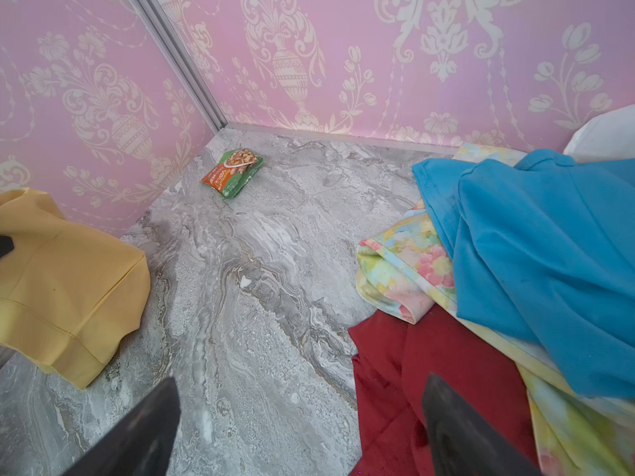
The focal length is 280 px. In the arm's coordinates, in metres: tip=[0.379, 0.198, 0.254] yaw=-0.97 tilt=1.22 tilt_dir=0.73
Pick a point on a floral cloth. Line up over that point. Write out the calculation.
Floral cloth: at (608, 442)
Where the gripper would land: (379, 456)
Gap right in the image ≈ 0.150 m
Gap up in the image ≈ -0.002 m
Image right, in the arm's axes = (cos(yaw), sin(yaw)) = (cos(-0.97), sin(-0.97)) = (0.565, -0.825)
Image up, in the arm's axes = (-sin(yaw), cos(yaw)) = (0.825, 0.565)
Move = gap right * image right + gap up * image up = 0.150 * (0.565, -0.825) + (-0.002) * (0.825, 0.565) = (0.083, -0.125) m
New position = tip + move = (0.379, 0.198) + (0.083, -0.125) = (0.462, 0.073) m
Distance to move = sqrt(0.083^2 + (-0.125)^2) = 0.150 m
Lined up before the move (within 0.02 m)? 0.150 >= 0.02, so no
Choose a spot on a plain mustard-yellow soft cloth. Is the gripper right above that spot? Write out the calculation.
Plain mustard-yellow soft cloth: at (56, 302)
Where the gripper would land: (379, 456)
Gap right in the image ≈ -0.385 m
Gap up in the image ≈ 0.165 m
Image right, in the arm's axes = (cos(yaw), sin(yaw)) = (cos(-0.97), sin(-0.97)) = (0.565, -0.825)
Image up, in the arm's axes = (-sin(yaw), cos(yaw)) = (0.825, 0.565)
Move = gap right * image right + gap up * image up = -0.385 * (0.565, -0.825) + 0.165 * (0.825, 0.565) = (-0.081, 0.411) m
New position = tip + move = (0.379, 0.198) + (-0.081, 0.411) = (0.298, 0.609) m
Distance to move = sqrt((-0.081)^2 + 0.411^2) = 0.419 m
Lined up (within 0.02 m)? 0.419 >= 0.02, so no
